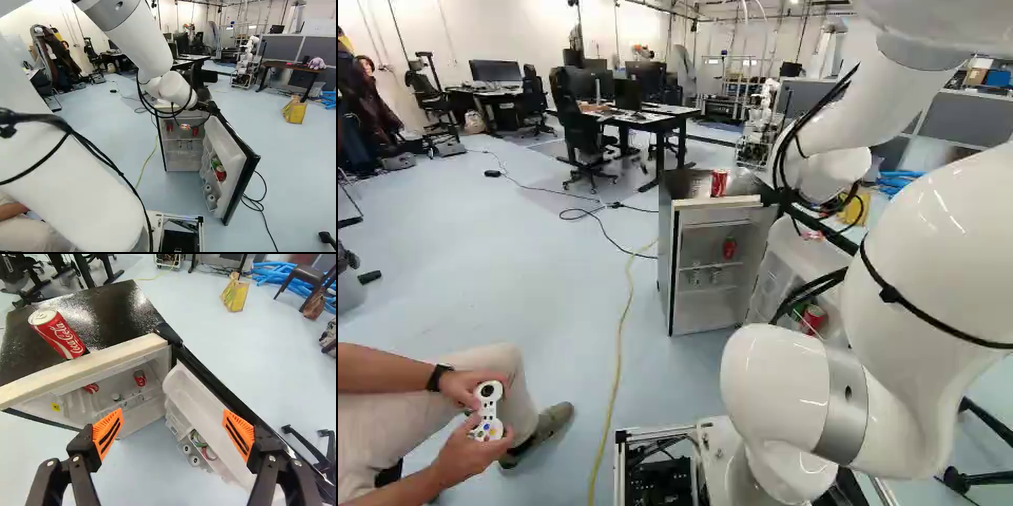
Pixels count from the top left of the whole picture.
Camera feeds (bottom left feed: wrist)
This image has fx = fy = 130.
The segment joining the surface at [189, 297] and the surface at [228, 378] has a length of 59.0 in.
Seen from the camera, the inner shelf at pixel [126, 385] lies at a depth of 29.4 in.
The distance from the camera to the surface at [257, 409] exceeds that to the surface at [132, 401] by 12.9 in.
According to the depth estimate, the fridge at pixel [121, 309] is 16.7 in from the camera.
